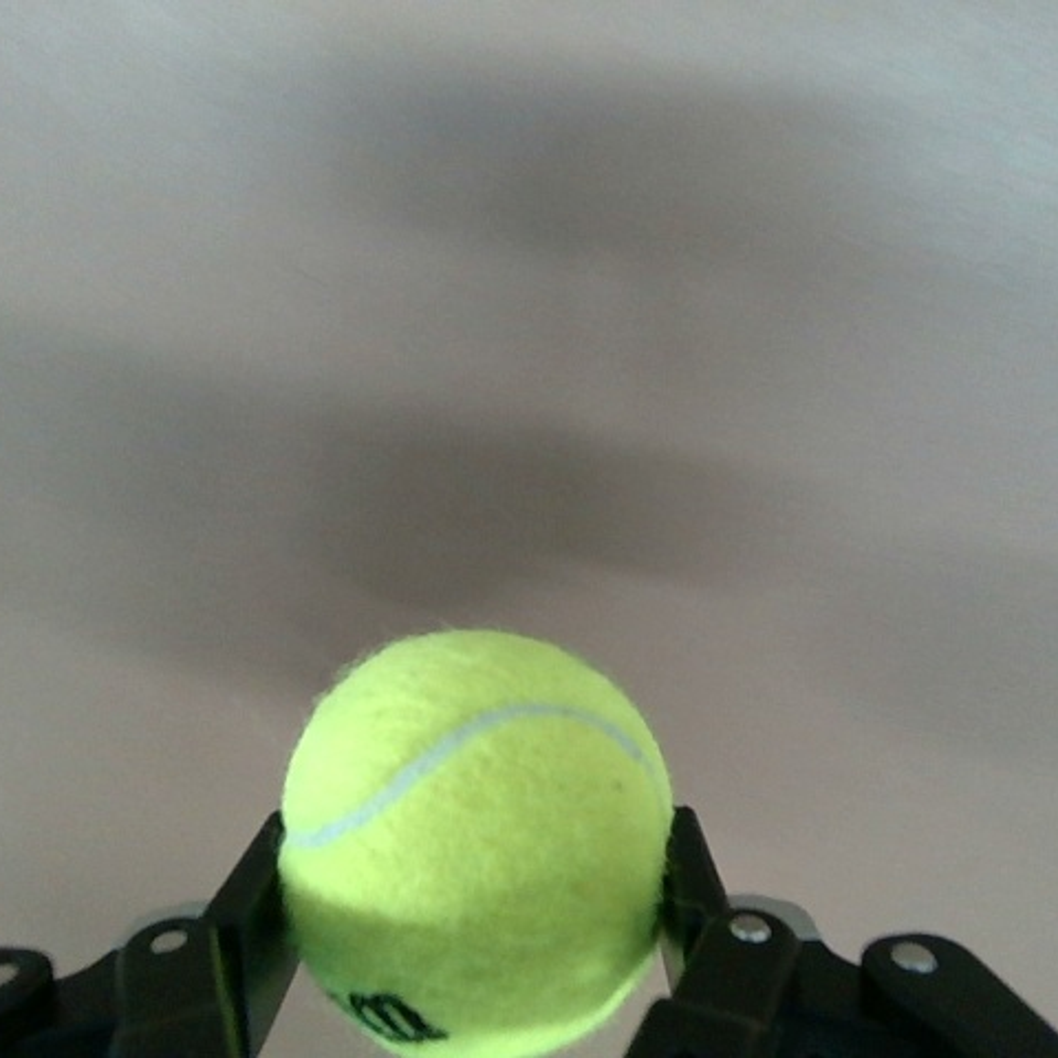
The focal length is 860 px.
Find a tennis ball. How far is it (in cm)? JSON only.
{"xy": [477, 787], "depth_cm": 10.8}
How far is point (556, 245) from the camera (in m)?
0.232
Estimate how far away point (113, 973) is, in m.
0.112
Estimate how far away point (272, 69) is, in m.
0.234
